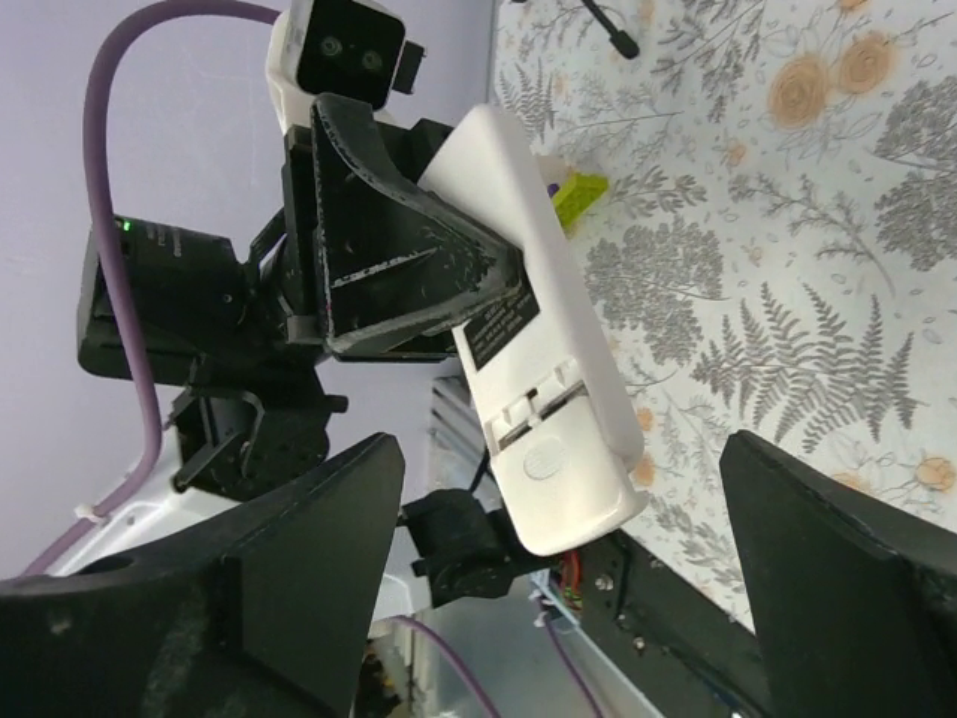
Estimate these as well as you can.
**What's the horizontal offset of the black label from the tool tip in this view?**
Left: 23 millimeters

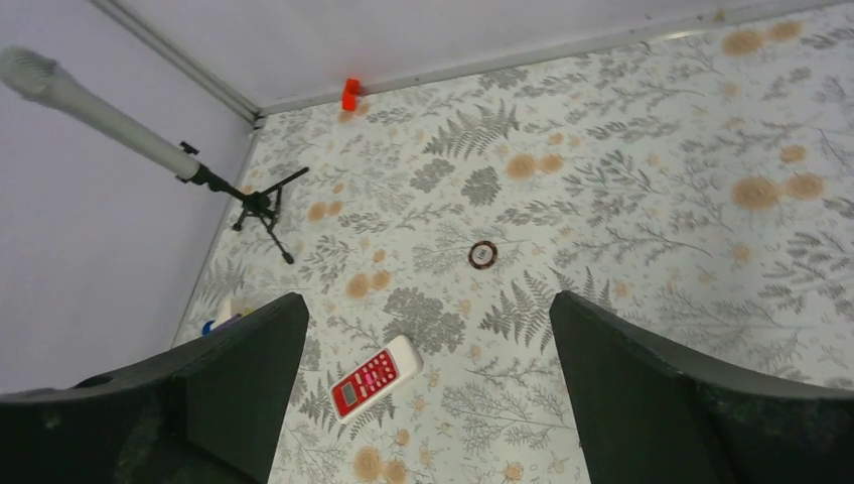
**What's the horizontal offset of the slim white plastic remote control from the tool tip in this view?**
Left: 51 millimeters

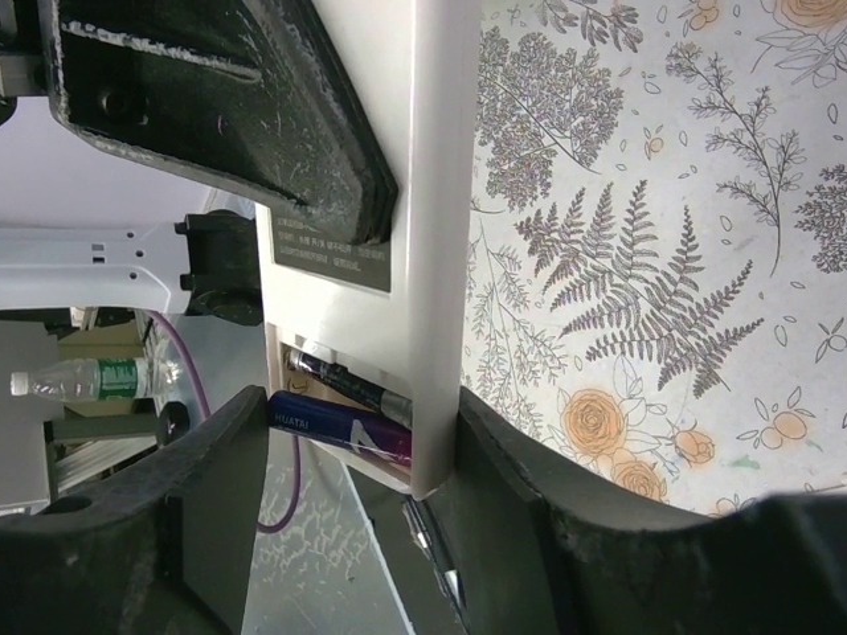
**What's the horizontal offset of the purple battery from the tool tip in this view?**
Left: 6 millimeters

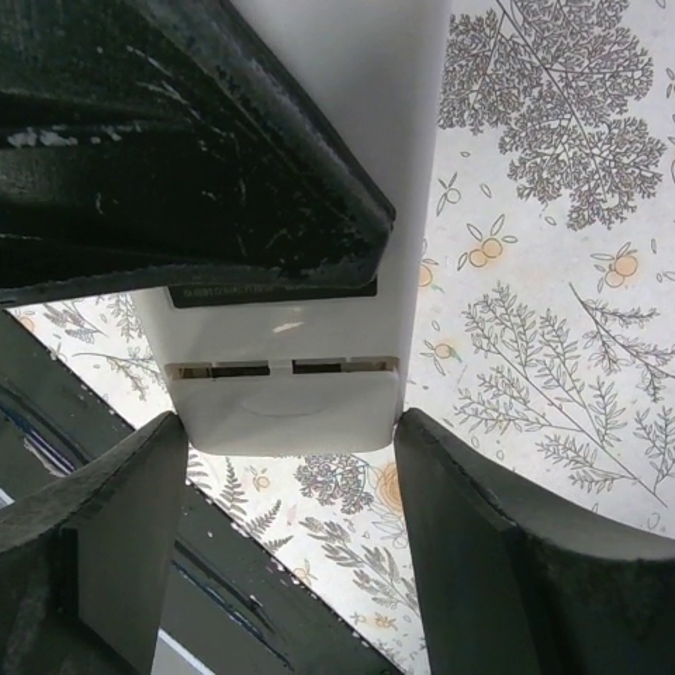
**What's the horizontal offset of the black label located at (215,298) from the tool tip in this view?**
Left: 13 millimeters

